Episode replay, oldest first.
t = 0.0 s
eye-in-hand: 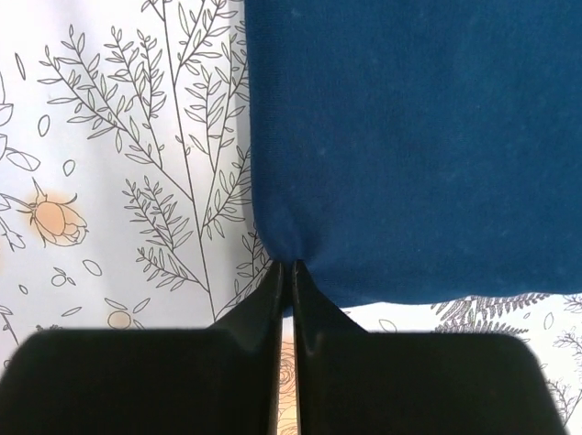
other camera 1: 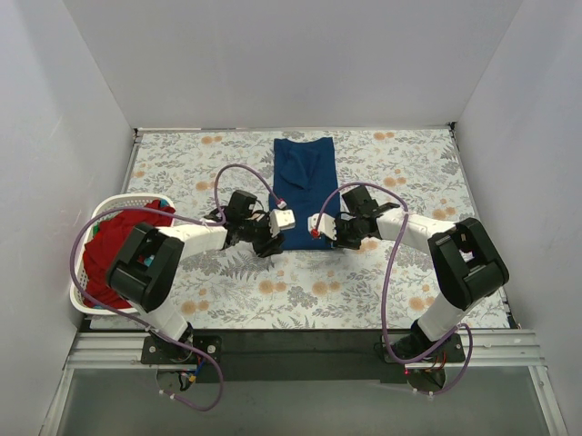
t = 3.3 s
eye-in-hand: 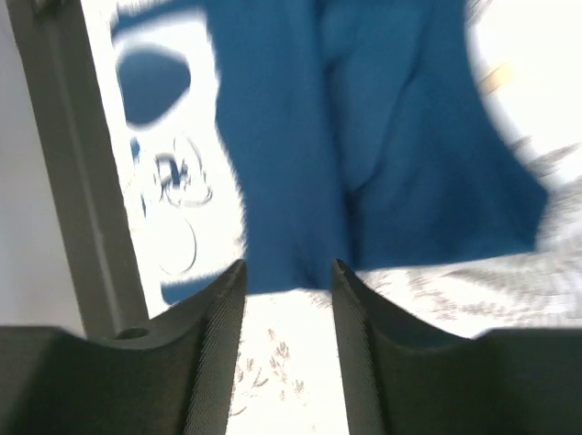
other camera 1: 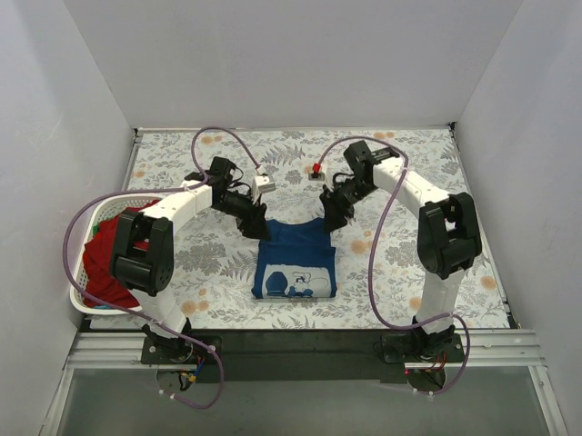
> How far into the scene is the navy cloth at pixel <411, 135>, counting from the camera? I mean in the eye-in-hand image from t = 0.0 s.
The navy cloth at pixel <411, 135> is at a depth of 137 mm.
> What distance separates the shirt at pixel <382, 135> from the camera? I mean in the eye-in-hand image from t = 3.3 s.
The depth of the shirt at pixel <382, 135> is 206 mm.
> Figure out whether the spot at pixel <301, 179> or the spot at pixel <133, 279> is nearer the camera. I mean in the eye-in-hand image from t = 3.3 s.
Comparing the spot at pixel <133, 279> and the spot at pixel <301, 179>, the smaller distance from the camera belongs to the spot at pixel <301, 179>.
